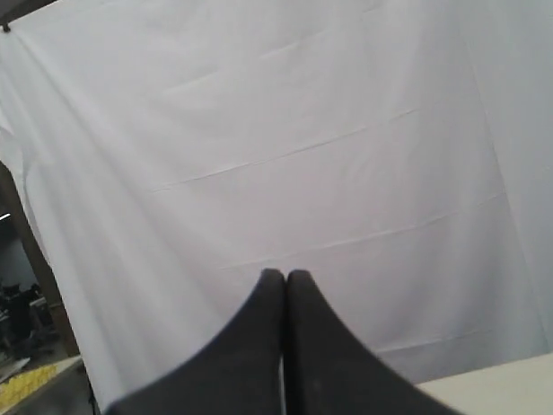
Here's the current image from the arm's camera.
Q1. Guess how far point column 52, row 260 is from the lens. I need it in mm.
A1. 1315

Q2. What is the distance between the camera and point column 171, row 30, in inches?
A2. 43.7

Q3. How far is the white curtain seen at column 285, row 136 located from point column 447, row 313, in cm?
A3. 57.2

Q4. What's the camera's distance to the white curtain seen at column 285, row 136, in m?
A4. 1.082

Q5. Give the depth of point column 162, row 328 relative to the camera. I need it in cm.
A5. 125.4

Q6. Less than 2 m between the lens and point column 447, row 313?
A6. yes

